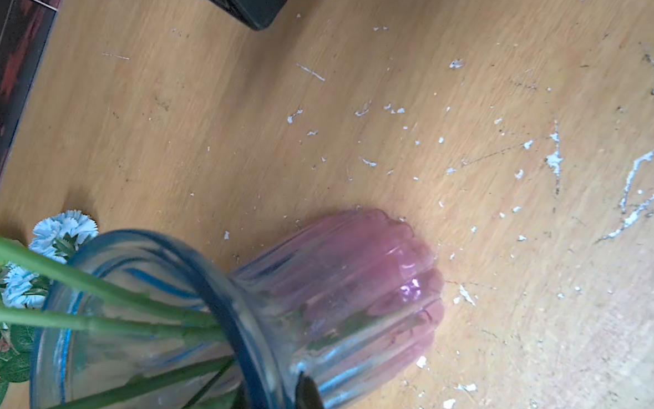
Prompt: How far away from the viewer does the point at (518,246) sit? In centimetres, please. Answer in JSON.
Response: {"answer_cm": 26.3}

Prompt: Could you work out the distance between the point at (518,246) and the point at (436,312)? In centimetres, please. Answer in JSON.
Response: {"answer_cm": 6.5}

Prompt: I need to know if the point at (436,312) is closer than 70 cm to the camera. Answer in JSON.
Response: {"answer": true}

